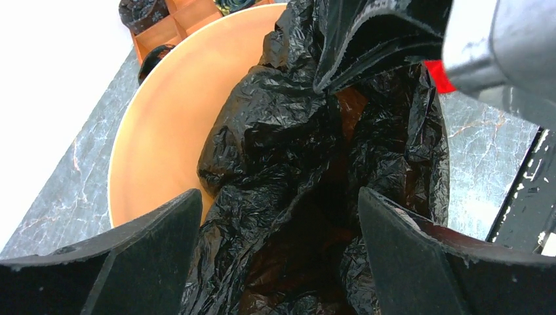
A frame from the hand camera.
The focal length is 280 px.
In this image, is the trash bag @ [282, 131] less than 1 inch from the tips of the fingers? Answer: nope
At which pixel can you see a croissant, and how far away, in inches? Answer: no croissant in view
